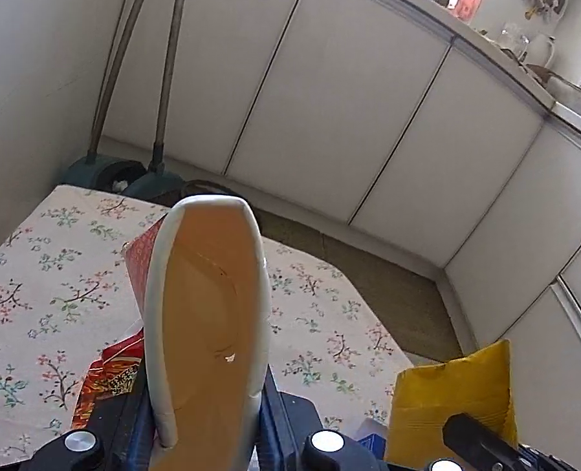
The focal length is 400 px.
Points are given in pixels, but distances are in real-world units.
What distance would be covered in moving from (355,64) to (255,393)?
1.005 metres

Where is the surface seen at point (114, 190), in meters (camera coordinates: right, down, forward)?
(-0.395, -0.109, 0.842)

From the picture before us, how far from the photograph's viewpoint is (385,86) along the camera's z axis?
99.3 cm

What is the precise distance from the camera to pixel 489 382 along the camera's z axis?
168 mm

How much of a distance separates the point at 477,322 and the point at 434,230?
1.070 feet

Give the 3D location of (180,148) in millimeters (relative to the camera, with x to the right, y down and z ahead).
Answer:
(-297, -245, 1066)

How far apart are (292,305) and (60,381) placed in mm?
307

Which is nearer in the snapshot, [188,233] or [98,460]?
[98,460]

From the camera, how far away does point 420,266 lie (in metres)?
1.353

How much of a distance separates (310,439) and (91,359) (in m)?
0.329

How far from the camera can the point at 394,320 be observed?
110.5 centimetres

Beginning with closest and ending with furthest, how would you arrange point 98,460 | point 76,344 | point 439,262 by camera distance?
point 98,460
point 76,344
point 439,262

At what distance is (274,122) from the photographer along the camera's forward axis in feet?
3.414

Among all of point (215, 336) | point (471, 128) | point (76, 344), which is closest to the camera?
point (215, 336)

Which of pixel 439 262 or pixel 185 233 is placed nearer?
pixel 185 233

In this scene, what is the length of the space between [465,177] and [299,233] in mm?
556

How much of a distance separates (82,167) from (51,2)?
446 mm

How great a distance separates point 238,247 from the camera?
103 mm

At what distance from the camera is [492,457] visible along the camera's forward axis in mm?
146

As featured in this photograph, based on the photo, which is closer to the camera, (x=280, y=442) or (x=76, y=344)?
(x=280, y=442)

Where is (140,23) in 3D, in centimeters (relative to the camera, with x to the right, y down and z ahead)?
(-34.7, -54.6, 85.4)

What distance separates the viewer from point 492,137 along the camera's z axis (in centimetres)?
107.5

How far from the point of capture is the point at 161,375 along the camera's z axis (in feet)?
0.288
